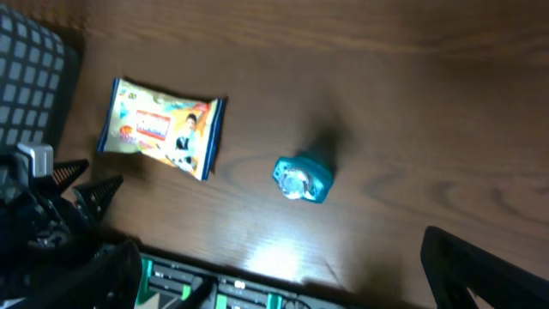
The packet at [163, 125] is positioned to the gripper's left.
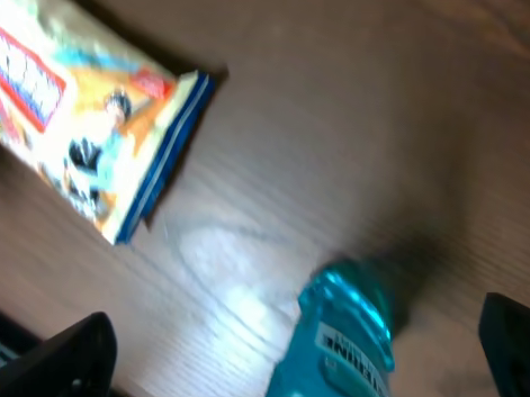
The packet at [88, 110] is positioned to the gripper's left.
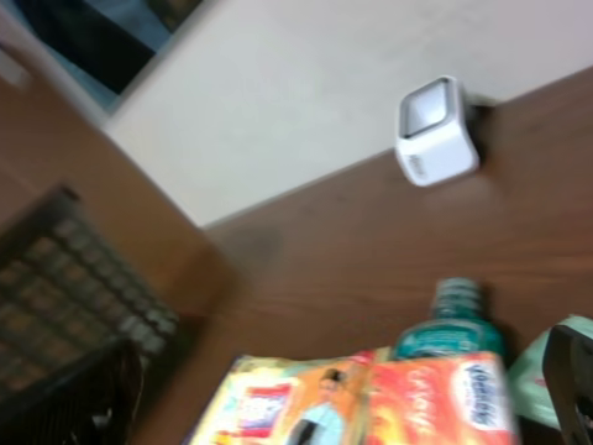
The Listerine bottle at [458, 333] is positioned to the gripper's right.
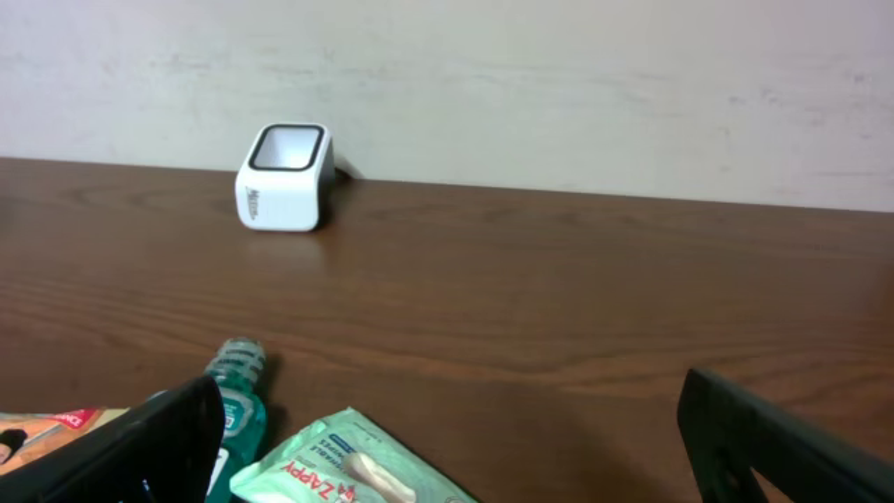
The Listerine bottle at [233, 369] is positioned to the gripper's left.
